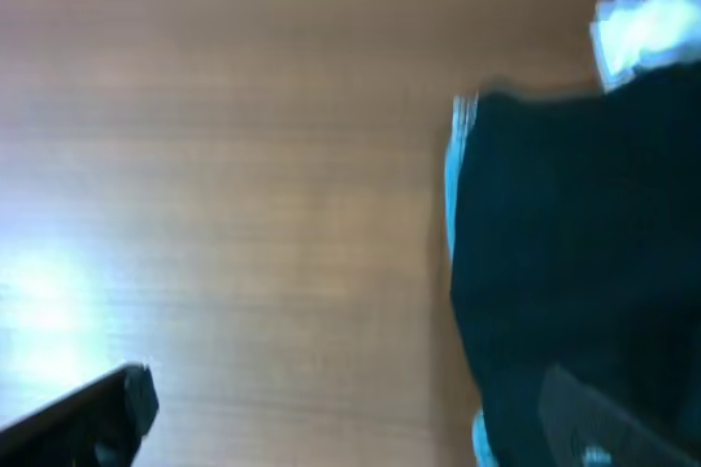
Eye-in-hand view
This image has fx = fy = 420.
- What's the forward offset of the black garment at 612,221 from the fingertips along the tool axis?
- around 23.1 cm
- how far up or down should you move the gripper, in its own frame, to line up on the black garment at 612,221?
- down: 5.7 cm
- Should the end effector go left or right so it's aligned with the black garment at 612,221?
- right
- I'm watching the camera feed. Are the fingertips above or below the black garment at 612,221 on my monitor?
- below
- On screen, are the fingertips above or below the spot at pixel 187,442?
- above
